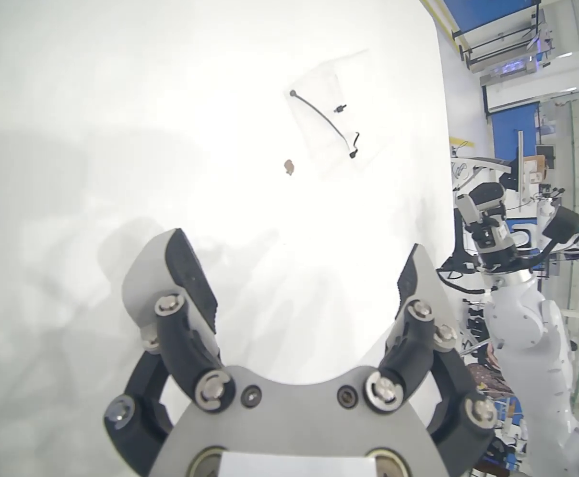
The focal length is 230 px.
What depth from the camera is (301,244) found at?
0.714 ft

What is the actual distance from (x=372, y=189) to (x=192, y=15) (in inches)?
9.87

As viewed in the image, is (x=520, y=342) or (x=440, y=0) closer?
(x=520, y=342)

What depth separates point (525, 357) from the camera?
32.9cm

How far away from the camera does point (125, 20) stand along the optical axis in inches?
4.82

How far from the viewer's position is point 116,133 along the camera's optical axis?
124 millimetres

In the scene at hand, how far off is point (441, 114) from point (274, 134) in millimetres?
534

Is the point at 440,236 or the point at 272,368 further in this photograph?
the point at 440,236

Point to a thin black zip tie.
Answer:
[324, 117]

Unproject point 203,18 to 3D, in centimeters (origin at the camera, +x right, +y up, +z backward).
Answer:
(-6.1, 15.4, -15.1)

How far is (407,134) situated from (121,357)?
463mm

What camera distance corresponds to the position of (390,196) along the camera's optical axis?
340 millimetres

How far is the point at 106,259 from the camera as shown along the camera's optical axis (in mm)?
123

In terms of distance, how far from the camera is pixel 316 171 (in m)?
0.23

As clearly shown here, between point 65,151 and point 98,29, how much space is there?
7.0 cm

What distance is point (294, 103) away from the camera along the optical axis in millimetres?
208

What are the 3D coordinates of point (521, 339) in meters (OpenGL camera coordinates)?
(0.379, -0.168, -0.333)

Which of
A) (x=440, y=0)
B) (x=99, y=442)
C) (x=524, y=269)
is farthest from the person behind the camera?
(x=440, y=0)
